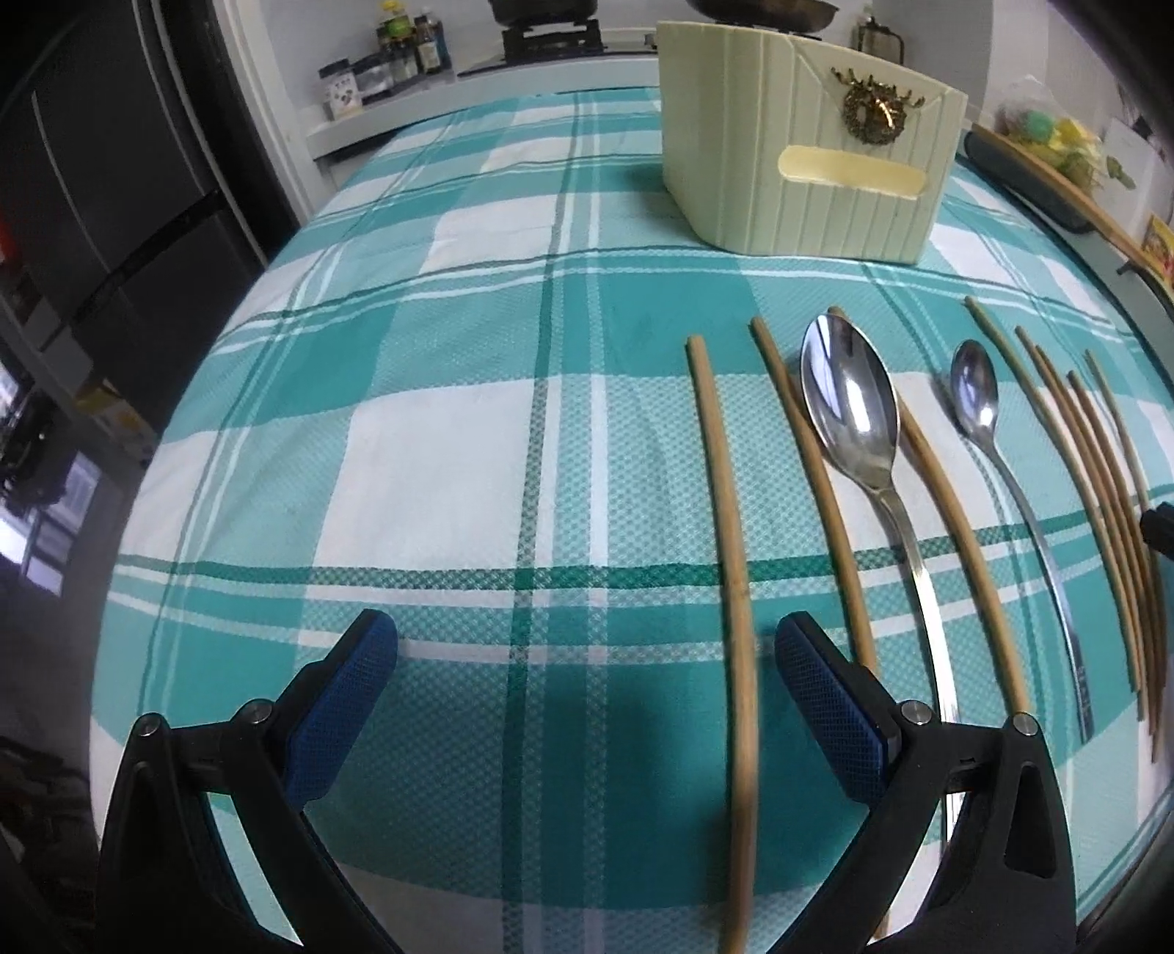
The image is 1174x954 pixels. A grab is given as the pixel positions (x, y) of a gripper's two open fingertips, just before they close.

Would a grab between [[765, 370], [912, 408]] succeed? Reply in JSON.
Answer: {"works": true}

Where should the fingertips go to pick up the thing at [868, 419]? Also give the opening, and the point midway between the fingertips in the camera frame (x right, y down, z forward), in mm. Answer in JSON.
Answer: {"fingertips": [[771, 400], [905, 403]], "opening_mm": 59, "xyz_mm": [94, -31, 143]}

